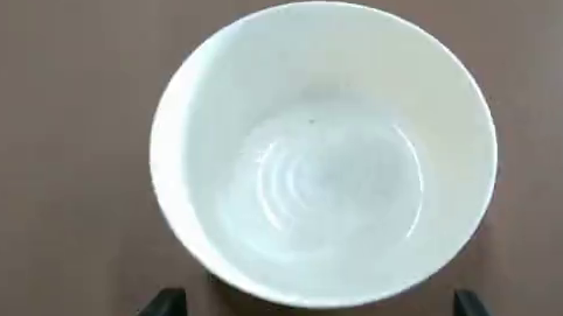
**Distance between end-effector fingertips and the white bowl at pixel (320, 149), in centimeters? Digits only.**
6.7

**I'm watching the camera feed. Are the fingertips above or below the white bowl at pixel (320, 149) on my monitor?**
below

